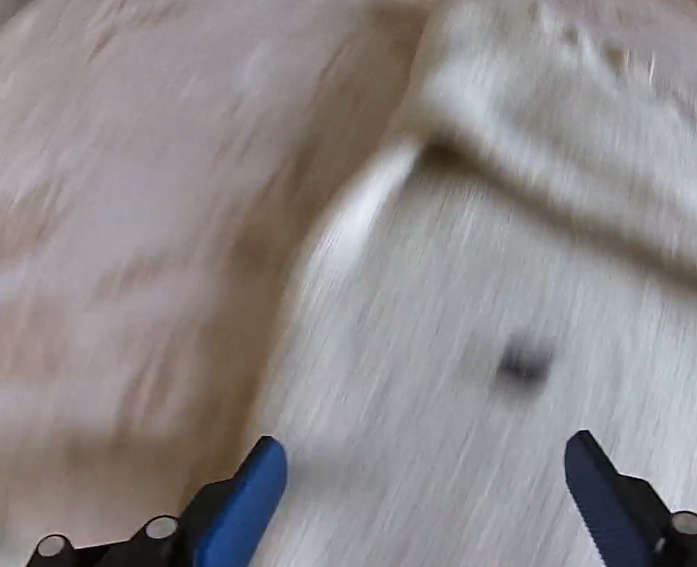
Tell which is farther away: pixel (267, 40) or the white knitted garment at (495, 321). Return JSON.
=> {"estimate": "pixel (267, 40)"}
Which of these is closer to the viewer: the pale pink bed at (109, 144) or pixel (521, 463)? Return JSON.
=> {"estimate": "pixel (521, 463)"}
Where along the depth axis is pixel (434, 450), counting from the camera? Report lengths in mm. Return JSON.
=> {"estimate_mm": 123}
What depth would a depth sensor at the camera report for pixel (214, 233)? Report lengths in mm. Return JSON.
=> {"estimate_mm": 154}
